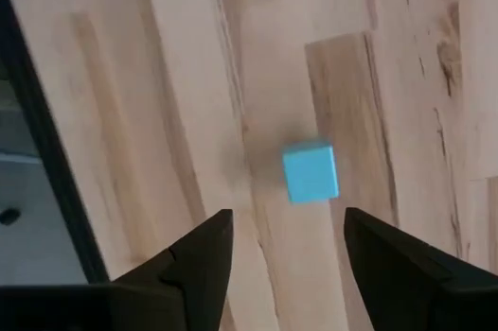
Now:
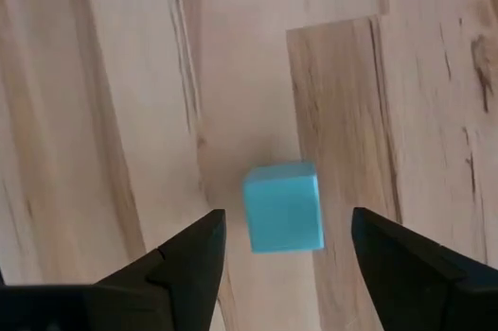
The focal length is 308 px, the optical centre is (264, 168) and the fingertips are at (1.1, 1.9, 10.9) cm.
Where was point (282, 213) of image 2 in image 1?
[309, 174]
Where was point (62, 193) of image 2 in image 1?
[141, 175]
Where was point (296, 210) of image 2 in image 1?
[318, 172]
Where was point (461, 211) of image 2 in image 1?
[436, 167]
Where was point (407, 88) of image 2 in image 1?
[393, 82]
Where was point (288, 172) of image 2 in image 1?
[311, 146]
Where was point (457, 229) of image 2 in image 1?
[433, 181]
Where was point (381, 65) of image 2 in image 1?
[373, 68]
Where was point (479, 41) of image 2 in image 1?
[442, 46]
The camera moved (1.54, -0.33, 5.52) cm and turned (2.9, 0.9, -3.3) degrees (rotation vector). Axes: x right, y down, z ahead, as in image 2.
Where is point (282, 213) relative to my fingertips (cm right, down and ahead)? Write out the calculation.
Match in image 1: (309, 174)
Lens distortion: small
Without the rotation = (309, 174) rotated by (-2.9, -0.9, 3.3) degrees = (303, 192)
Parallax in x = 303 - 282 = 21 px
Pixels from centre = 303 - 264 = 39 px
Depth = (focal length * move right - pixels from centre * move ahead) / parallax = (308 * 1.54 - 39 * 5.52) / 21 = (474.32 - 215.28) / 21 = 259.04 / 21 = 12.3 cm
Right of the camera = (x - centre x) * depth / focal length = (282 - 264) * 12.3 / 308 = 0.7 cm
Down from the camera = (y - centre y) * depth / focal length = (213 - 168) * 12.3 / 308 = 1.8 cm
From the fingertips = (right, down, depth) - fingertips = (0.7, 1.8, 12.3) - (1.1, 1.9, 10.9) = (-0.4, -0.1, 1.4) cm
Between the fingers? maybe
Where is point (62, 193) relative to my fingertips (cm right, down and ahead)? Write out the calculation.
Match in image 1: (141, 175)
Lens distortion: small
Without the rotation = (141, 175) rotated by (-2.9, -0.9, 3.3) degrees = (134, 183)
Parallax in x = 134 - 62 = 72 px
Pixels from centre = 134 - 264 = -130 px
Depth = (focal length * move right - pixels from centre * move ahead) / parallax = (308 * 1.54 - (-130) * 5.52) / 72 = (474.32 - (-717.6)) / 72 = 1191.92 / 72 = 16.6 cm
Right of the camera = (x - centre x) * depth / focal length = (62 - 264) * 16.6 / 308 = -10.9 cm
Down from the camera = (y - centre y) * depth / focal length = (193 - 168) * 16.6 / 308 = 1.3 cm
From the fingertips = (right, down, depth) - fingertips = (-10.9, 1.3, 16.6) - (1.1, 1.9, 10.9) = (-12.0, -0.6, 5.7) cm
Between the fingers? no
